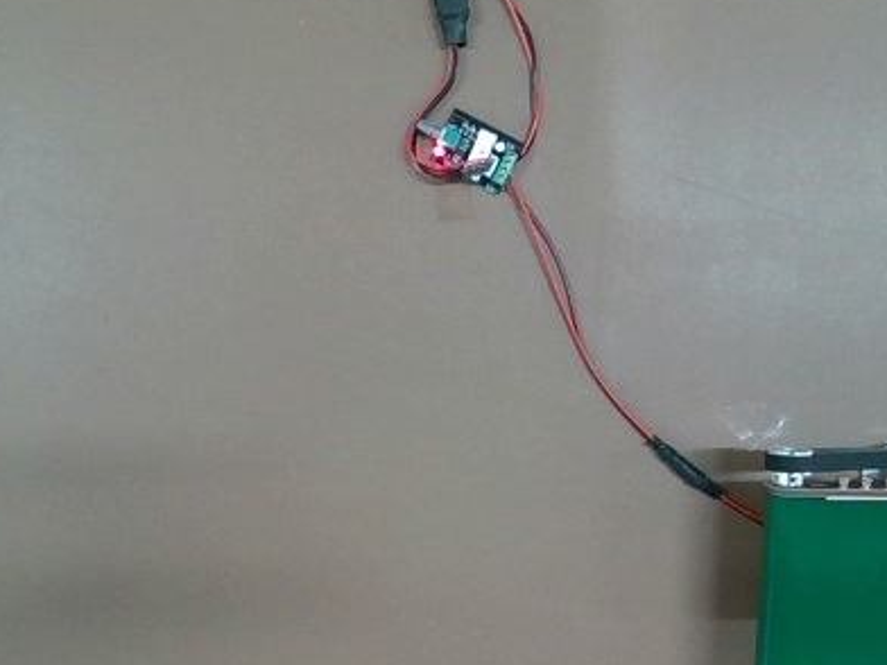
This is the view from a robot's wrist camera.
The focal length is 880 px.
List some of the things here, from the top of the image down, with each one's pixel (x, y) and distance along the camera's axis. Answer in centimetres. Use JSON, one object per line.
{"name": "small circuit board", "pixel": [487, 157], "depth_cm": 54.0}
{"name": "black connector", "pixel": [682, 467], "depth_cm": 57.6}

